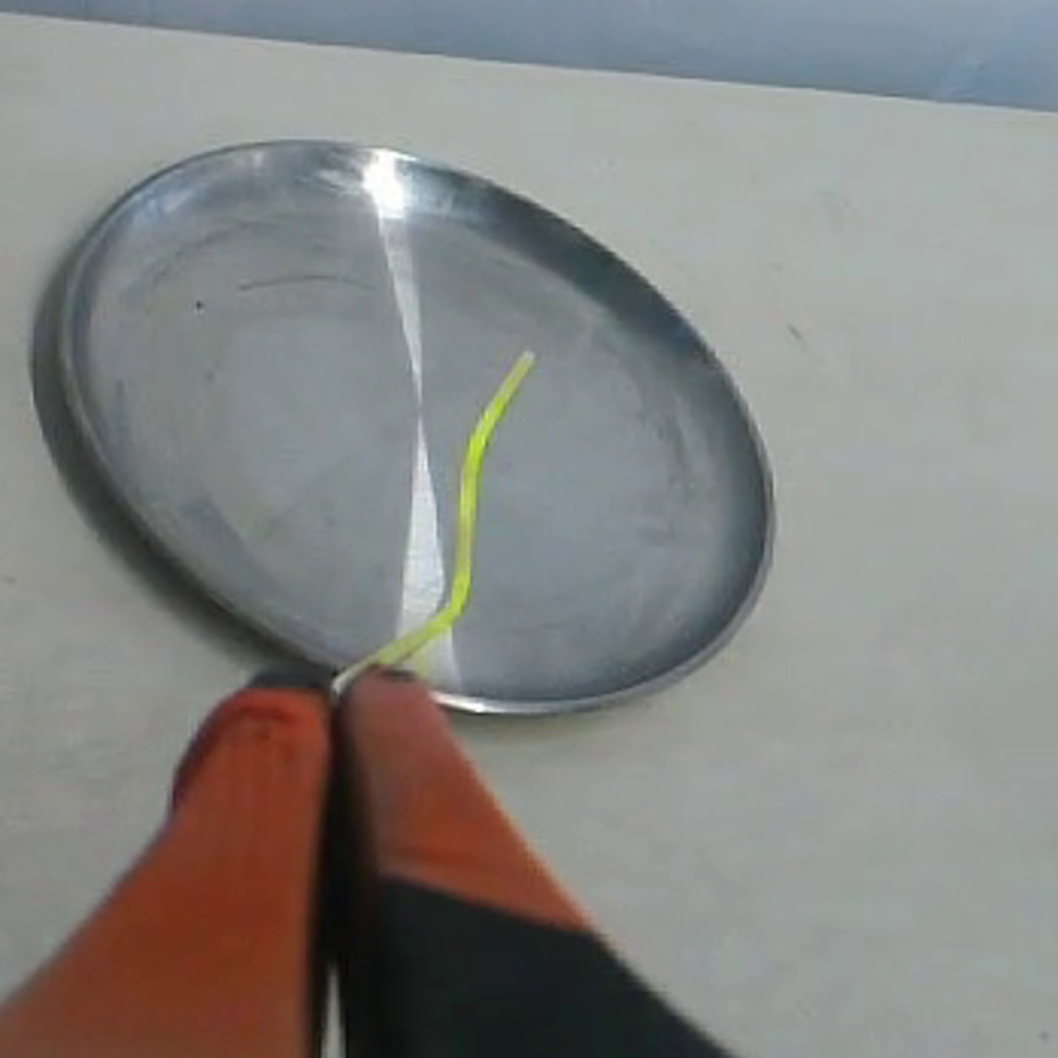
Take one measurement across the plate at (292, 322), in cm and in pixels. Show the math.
Real size ≈ 25.2 cm
Edges: (89, 233), (739, 623)
Size in the image = √((739 − 89)² + (623 − 233)²) = 758 px
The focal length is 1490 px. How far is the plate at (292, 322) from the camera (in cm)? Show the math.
Distance = focal length × real size / size in the image = 1490 × 25.2 / 758 = 49.5 cm
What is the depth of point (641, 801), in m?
0.438
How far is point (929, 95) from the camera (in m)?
0.965
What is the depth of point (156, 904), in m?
0.081
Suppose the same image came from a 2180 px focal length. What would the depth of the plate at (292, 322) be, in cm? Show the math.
Distance = focal length × real size / size in the image = 2180 × 25.2 / 758 = 72.5 cm
